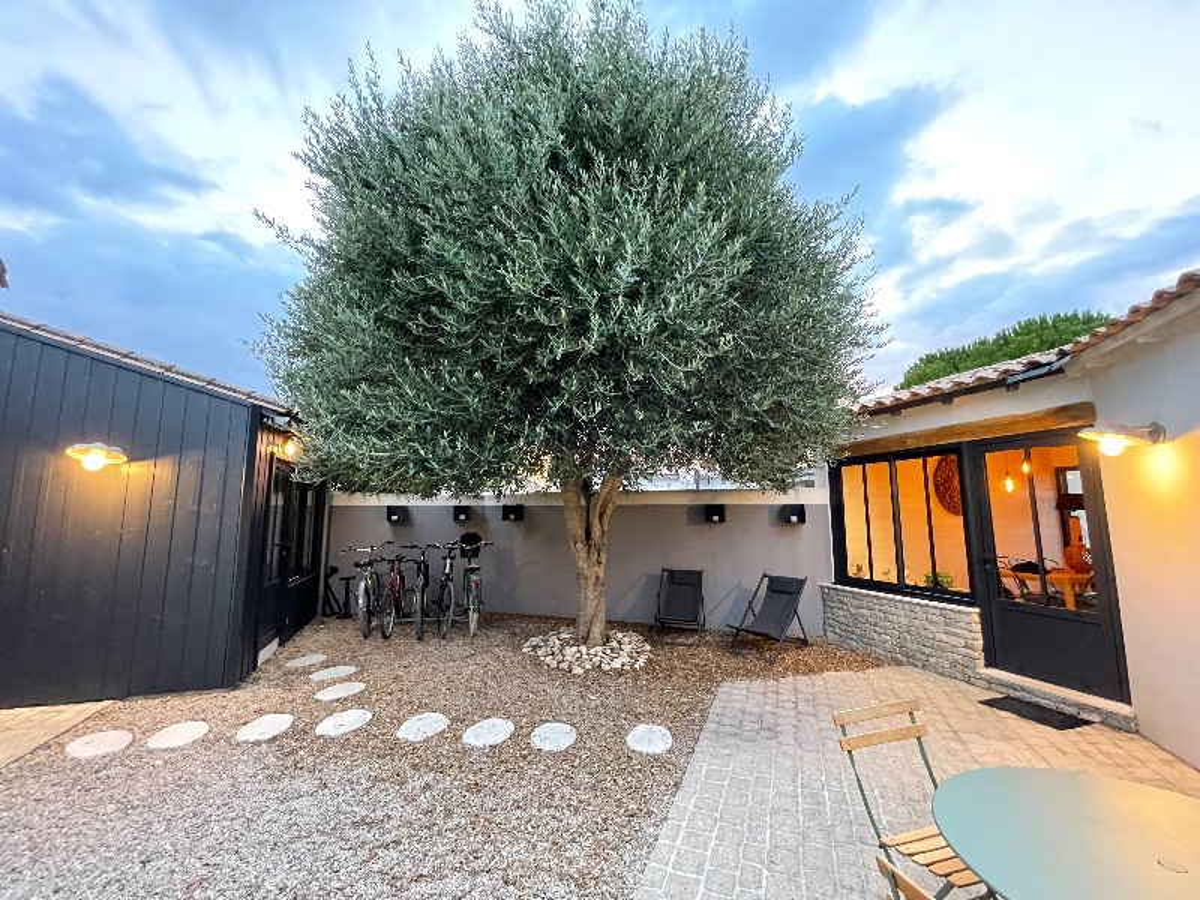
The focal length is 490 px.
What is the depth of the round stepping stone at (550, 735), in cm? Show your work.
Opposite edges: (530, 736), (576, 736)
Real size ≈ 37.2 cm
Size in pixels = 576 - 530 = 46 px
Depth = focal length · real size / size in pixels = 490 · 37.2 / 46 = 396.3 cm
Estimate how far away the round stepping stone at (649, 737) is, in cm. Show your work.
Opposite edges: (625, 738), (673, 740)
Real size ≈ 37.6 cm
Size in pixels = √((673 - 625)² + (740 - 738)²) = 48 px
Depth = focal length · real size / size in pixels = 490 · 37.6 / 48 = 383.8 cm
